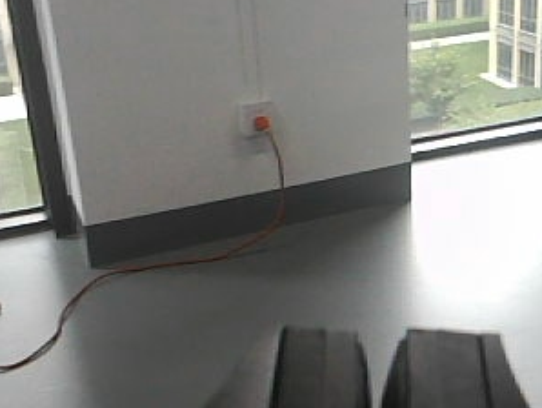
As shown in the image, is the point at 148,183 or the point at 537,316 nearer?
the point at 537,316

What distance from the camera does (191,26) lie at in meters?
2.17

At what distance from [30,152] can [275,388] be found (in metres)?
2.52

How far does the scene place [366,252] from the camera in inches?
87.96

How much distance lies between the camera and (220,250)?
231.4 centimetres

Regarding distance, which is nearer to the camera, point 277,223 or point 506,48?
point 277,223

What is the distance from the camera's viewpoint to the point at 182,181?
7.514 ft

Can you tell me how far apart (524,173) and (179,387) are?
1345 millimetres

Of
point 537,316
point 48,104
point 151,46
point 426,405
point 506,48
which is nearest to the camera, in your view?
point 426,405

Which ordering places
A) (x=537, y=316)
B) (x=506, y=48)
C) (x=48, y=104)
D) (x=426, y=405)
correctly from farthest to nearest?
1. (x=506, y=48)
2. (x=48, y=104)
3. (x=537, y=316)
4. (x=426, y=405)

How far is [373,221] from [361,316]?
0.50 m

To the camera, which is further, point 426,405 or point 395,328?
point 395,328

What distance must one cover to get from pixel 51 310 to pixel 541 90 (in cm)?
172.4

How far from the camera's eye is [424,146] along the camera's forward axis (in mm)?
2796

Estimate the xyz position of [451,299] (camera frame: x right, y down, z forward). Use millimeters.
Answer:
(409, 215, 1981)

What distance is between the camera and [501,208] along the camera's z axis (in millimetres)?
2413

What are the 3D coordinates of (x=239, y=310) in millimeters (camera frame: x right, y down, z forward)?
(-68, 240, 2027)

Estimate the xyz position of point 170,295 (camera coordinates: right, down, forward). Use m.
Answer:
(-0.231, 0.214, 2.112)

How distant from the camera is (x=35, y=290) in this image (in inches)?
86.78

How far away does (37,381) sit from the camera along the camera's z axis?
1.84 meters

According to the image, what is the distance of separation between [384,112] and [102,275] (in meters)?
0.85

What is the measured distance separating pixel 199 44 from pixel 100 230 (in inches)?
20.48

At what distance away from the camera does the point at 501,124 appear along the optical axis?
290.0 cm
